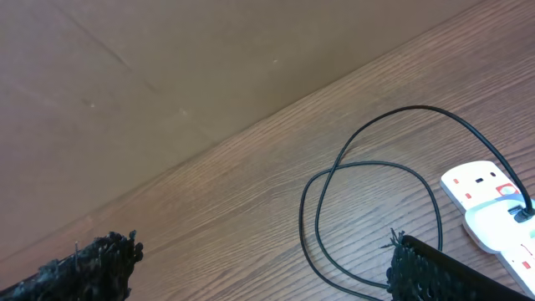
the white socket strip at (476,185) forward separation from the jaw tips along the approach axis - 21.8 cm
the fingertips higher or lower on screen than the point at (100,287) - Higher
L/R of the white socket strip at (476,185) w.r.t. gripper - Right
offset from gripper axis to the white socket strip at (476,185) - 26.4 cm to the right; 10.9 cm down
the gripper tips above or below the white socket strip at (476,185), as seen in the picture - Below
